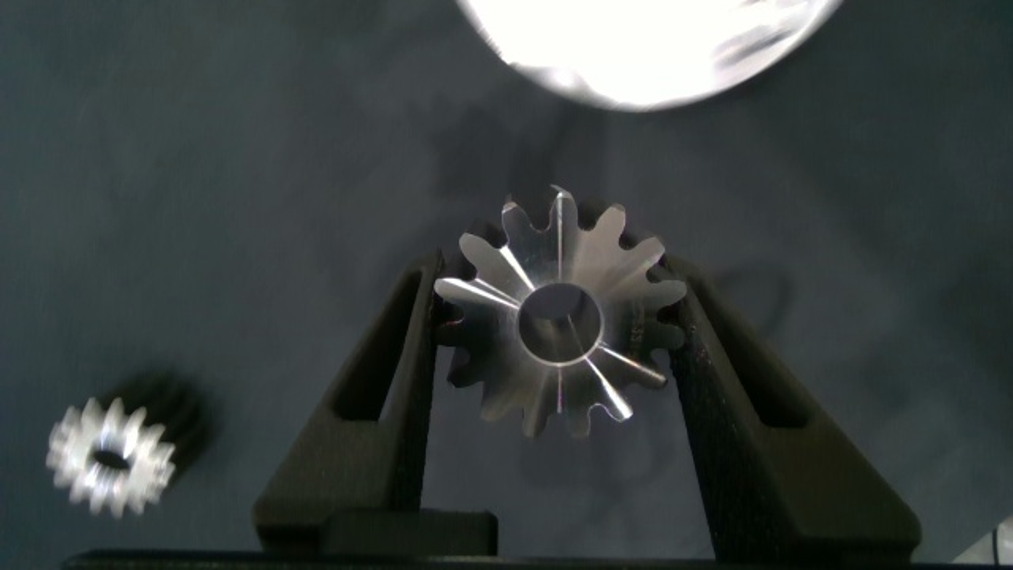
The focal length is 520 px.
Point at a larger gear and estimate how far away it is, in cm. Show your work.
Position in the image: (557, 331)
Edges: (450, 343), (683, 283)
Apparent size = sqrt((683 - 450)^2 + (343 - 283)^2) = 241 px
True size ≈ 4.7 cm
Distance from the camera = focal length * true size / apparent size = 520 * 4.7 / 241 = 10.1 cm
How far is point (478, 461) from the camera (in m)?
0.215
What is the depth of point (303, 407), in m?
0.205
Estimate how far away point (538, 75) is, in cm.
17.3
